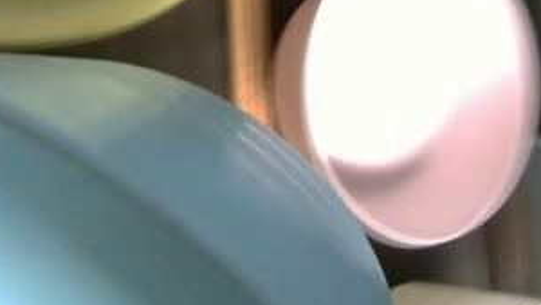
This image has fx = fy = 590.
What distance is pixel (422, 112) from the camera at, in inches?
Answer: 10.7 inches
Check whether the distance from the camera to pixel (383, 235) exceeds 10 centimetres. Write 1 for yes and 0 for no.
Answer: 1
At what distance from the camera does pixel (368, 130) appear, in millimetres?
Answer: 262 millimetres
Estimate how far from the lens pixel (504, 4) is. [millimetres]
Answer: 236 millimetres
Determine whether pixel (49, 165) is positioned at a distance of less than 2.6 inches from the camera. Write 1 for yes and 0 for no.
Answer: 0
